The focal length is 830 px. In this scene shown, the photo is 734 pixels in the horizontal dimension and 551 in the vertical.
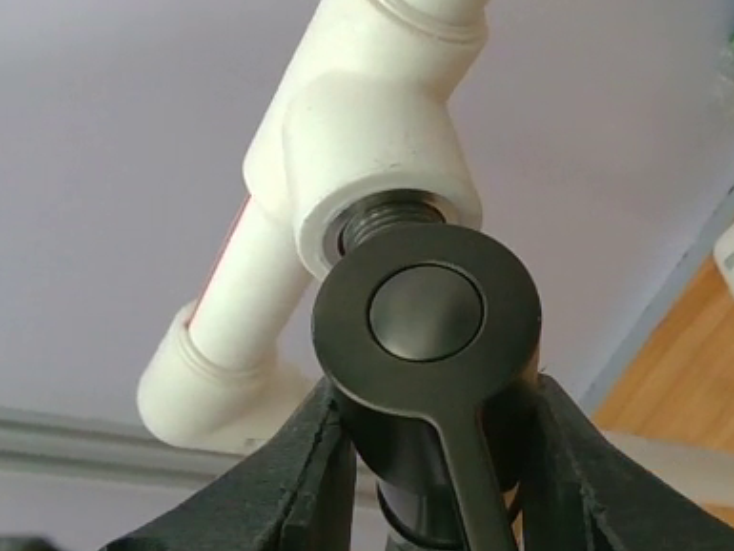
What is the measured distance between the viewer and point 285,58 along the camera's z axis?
0.491m

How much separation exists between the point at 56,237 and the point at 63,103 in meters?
0.090

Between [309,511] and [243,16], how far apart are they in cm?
42.6

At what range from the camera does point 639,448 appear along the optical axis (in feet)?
1.181

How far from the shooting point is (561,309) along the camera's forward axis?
64.2 centimetres

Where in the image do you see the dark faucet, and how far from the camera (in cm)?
(424, 315), 12.0 cm

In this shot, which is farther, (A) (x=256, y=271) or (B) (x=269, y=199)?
(A) (x=256, y=271)

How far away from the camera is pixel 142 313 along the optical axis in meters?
0.577

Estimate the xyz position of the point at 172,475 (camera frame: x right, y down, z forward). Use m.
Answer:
(-0.144, 0.150, 0.632)

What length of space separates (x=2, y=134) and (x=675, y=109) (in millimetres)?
423

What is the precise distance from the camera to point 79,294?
0.562 meters

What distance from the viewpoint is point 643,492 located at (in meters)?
0.089

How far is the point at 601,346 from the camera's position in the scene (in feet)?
2.191

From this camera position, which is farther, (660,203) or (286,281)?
(660,203)

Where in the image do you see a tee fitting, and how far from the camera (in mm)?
(363, 113), 160 mm

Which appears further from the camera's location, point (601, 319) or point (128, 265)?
point (601, 319)

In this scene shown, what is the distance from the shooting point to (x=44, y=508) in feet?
1.956

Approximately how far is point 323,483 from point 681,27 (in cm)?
49.9

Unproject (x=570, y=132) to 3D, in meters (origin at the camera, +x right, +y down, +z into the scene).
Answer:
(0.139, -0.097, 0.550)
